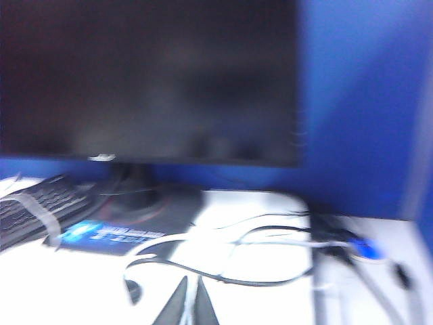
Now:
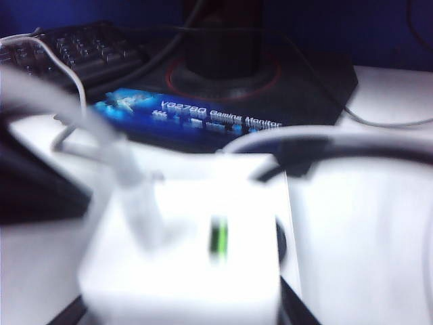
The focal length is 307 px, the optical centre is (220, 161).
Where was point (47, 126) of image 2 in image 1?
[36, 247]
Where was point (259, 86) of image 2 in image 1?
[155, 211]
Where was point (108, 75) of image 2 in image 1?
[71, 213]
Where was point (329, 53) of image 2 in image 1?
[197, 186]
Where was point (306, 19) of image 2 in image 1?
[183, 169]
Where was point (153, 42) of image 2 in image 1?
[98, 183]
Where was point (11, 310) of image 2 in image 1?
out of view
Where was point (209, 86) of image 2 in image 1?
[128, 214]
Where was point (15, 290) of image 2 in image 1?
out of view
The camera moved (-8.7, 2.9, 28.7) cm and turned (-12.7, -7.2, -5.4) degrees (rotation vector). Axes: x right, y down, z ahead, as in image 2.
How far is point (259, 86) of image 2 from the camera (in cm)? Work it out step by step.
In image 1: (155, 211)
Lens distortion: small
With the camera's turn undone = (155, 211) rotated by (12.7, 7.2, 5.4) degrees = (194, 138)
Shift in x = 194 − 259 = -65 px
Pixels from centre = 194 − 220 = -26 px
Depth = (focal length × move right − pixels from centre × move ahead) / shift = (307 × (-8.7) − (-26) × 28.7) / (-65) = (-2670.9 − (-746.2)) / (-65) = -1924.7 / (-65) = 29.6 cm
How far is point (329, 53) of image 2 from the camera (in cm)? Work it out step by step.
In image 1: (197, 186)
Lens distortion: small
With the camera's turn undone = (197, 186) rotated by (12.7, 7.2, 5.4) degrees = (237, 117)
Shift in x = 237 − 329 = -92 px
Pixels from centre = 237 − 220 = 17 px
Depth = (focal length × move right − pixels from centre × move ahead) / shift = (307 × (-8.7) − 17 × 28.7) / (-92) = (-2670.9 − 487.9) / (-92) = -3158.8 / (-92) = 34.3 cm
